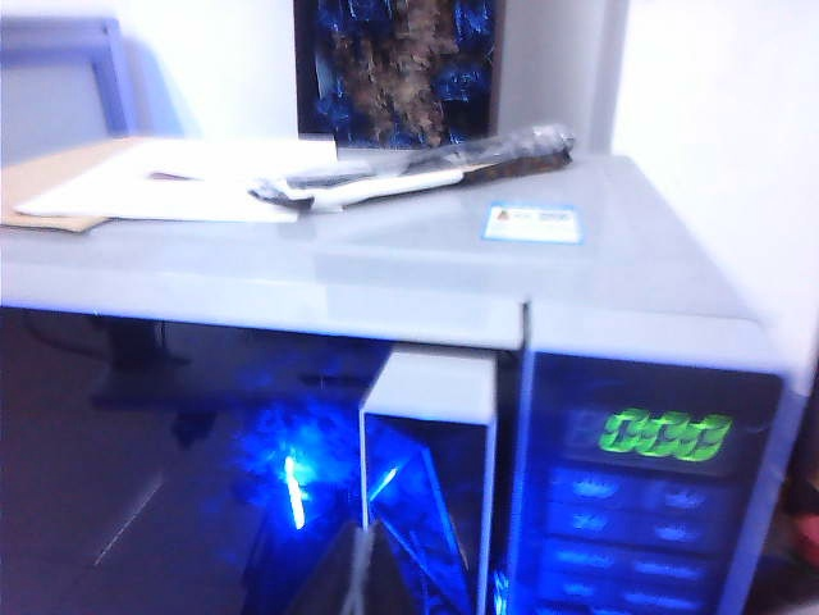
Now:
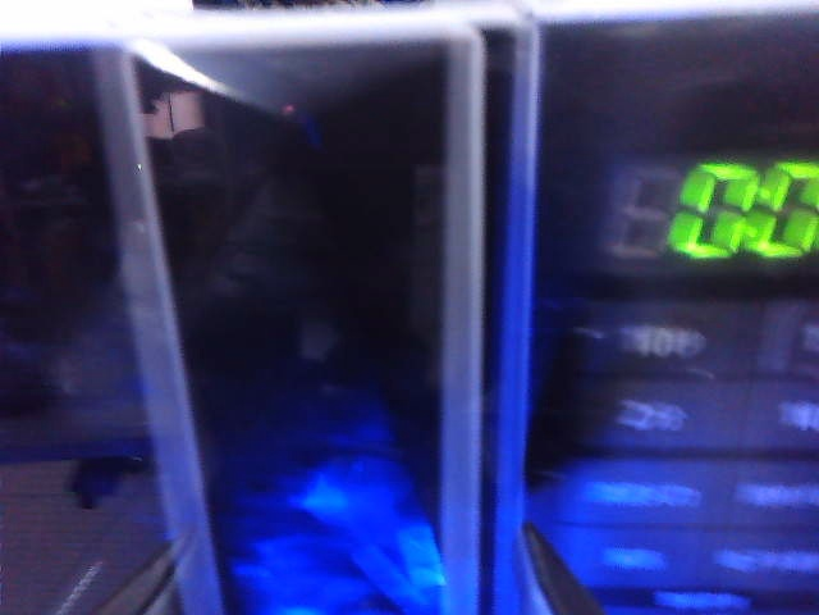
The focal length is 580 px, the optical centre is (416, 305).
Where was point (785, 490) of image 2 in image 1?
[657, 566]
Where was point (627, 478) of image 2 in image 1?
[573, 551]
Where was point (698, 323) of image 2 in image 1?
[611, 483]
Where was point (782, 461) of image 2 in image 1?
[656, 552]
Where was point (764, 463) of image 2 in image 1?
[646, 552]
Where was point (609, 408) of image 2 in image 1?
[565, 516]
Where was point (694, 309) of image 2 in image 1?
[610, 476]
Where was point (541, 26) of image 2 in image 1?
[536, 349]
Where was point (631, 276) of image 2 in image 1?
[578, 458]
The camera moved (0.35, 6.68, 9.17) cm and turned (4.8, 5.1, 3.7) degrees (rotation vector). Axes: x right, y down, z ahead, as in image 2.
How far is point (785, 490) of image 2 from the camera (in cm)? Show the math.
Same point in image 1: (657, 566)
Lens distortion: small
Corrected for the turn = (657, 566) rotated by (-4.8, -5.1, -3.7) degrees = (625, 602)
Disparity in x = 625 - 785 = -160 px
Pixels from centre = 625 - 416 = 209 px
Depth = (focal length * move right - pixels from centre * move ahead) / disparity = (580 * 0.35 - 209 * 9.17) / (-160) = (203 - 1916.53) / (-160) = -1713.53 / (-160) = 10.7 cm
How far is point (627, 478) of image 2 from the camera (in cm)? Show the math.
Same point in image 1: (573, 551)
Lens distortion: small
Corrected for the turn = (573, 551) rotated by (-4.8, -5.1, -3.7) degrees = (541, 595)
Disparity in y = 595 - 478 = 117 px
Pixels from centre = 595 - 305 = 290 px
Depth = (focal length * move down - pixels from centre * move ahead) / disparity = (580 * 6.68 - 290 * 9.17) / 117 = (3874.4 - 2659.3) / 117 = 1215.1 / 117 = 10.4 cm
